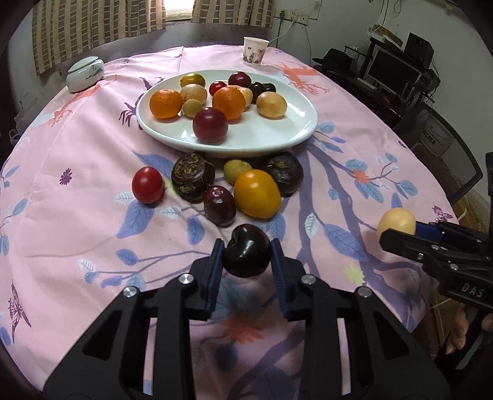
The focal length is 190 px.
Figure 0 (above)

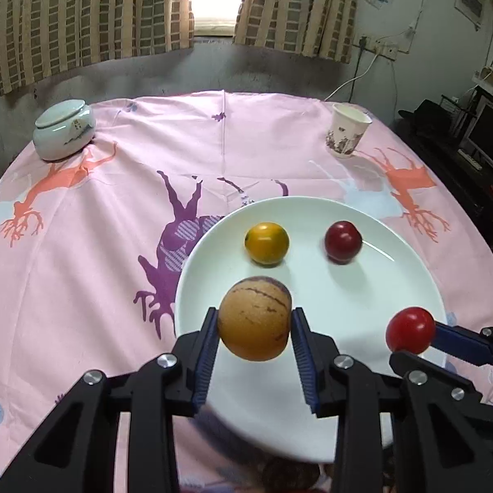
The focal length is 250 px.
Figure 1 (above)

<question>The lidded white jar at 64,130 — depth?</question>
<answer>~31 cm.</answer>
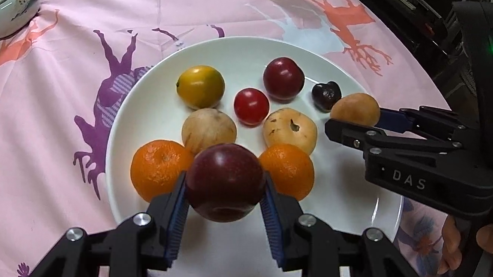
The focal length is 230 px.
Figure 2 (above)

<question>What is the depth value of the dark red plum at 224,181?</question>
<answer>~9 cm.</answer>
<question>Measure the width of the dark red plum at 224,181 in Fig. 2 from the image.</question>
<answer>~4 cm.</answer>
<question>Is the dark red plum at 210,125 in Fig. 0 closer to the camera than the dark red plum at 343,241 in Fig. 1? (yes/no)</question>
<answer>Yes.</answer>
